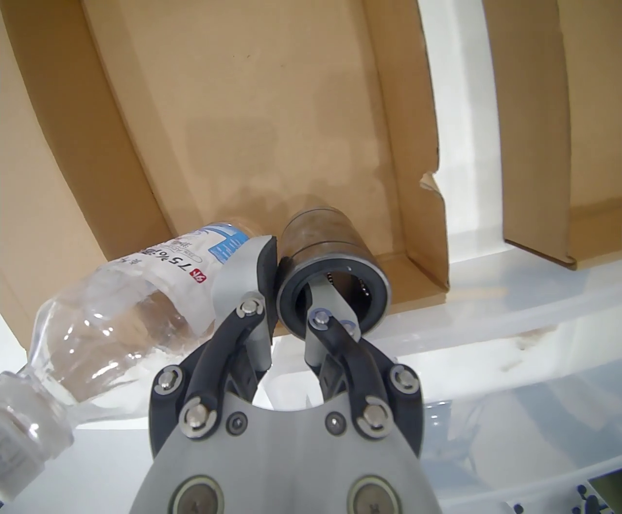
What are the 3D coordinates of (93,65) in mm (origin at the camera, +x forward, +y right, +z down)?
(162, -156, -150)

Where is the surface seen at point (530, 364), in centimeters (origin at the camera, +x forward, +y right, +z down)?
(23.2, 25.6, 11.3)

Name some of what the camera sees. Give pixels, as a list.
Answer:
- clear plastic bottle (121,311)

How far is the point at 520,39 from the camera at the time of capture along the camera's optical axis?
118 mm

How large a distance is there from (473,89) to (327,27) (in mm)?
114

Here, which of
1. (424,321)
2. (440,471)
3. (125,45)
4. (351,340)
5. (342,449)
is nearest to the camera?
(342,449)

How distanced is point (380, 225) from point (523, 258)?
0.129 m

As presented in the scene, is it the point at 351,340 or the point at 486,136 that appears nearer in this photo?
the point at 351,340

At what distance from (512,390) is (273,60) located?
401 mm

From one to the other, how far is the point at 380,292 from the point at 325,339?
45 millimetres

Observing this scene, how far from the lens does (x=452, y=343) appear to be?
4.75 inches

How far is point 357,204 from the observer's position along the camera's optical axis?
191 millimetres

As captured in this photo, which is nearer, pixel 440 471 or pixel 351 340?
pixel 351 340

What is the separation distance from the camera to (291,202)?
0.642 feet

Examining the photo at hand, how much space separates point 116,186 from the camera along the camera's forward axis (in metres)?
0.172

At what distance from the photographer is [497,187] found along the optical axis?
0.179 metres

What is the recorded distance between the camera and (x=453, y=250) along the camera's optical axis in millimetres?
199

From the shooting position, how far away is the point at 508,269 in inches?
7.68
